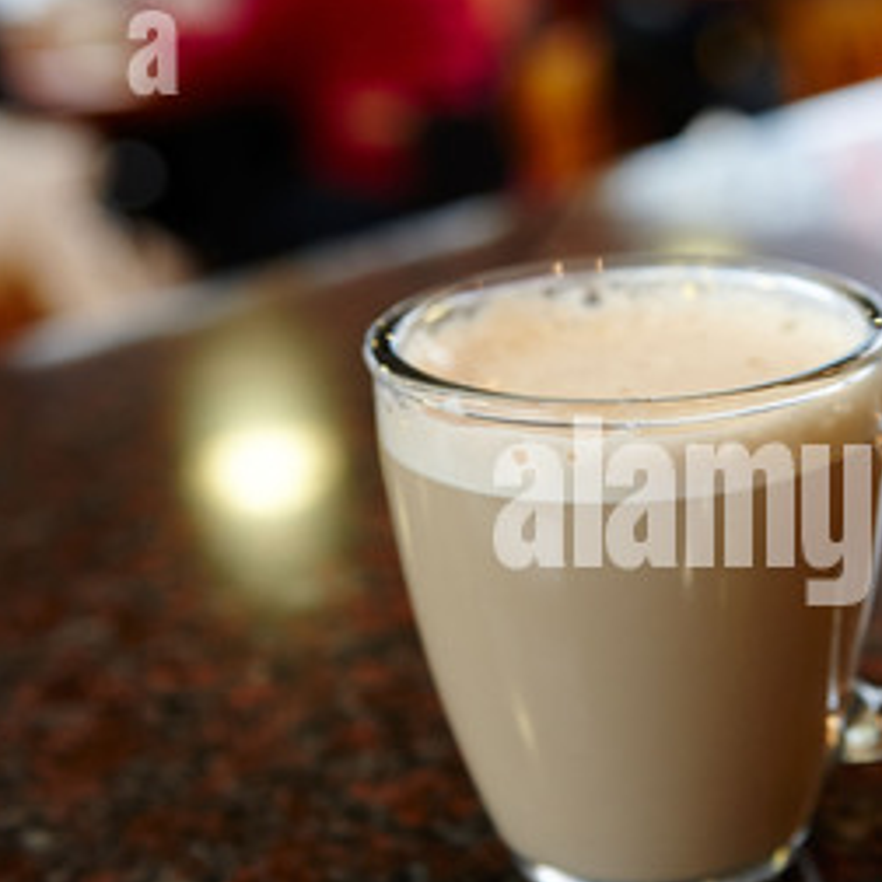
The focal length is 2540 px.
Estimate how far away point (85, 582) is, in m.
0.559
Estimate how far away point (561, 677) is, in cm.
40.9
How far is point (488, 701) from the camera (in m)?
0.423
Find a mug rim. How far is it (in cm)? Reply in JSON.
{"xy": [596, 407], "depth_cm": 38.5}
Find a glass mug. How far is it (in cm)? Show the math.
Location: (673, 558)
Endpoints: (582, 264), (764, 880)
Size in the image = √((764 − 582)² + (880 − 264)²) = 642 px
Physical size ≈ 10.5 cm
Distance from the camera = focal length × physical size / size in the image = 2540 × 10.5 / 642 = 41.5 cm
